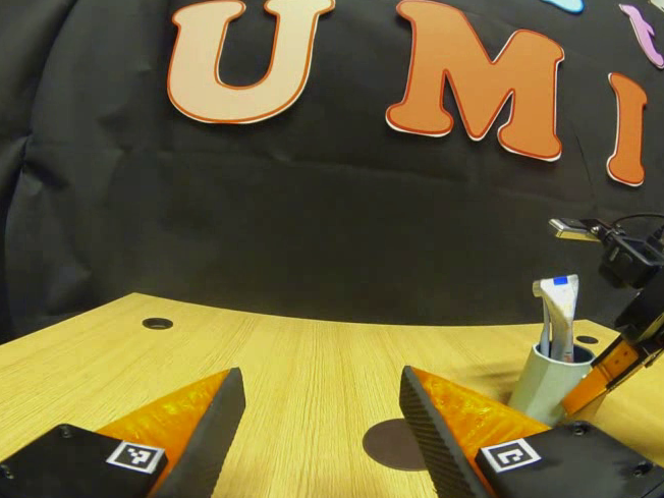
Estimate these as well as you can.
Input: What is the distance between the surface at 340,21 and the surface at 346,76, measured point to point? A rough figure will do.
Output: 13 cm.
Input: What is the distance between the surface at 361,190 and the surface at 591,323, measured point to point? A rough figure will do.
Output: 70 cm.
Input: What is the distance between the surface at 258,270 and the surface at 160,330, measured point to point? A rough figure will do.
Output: 22 cm.
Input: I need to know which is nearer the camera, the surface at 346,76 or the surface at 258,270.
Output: The surface at 346,76.
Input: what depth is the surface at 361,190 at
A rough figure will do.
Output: 55 cm.
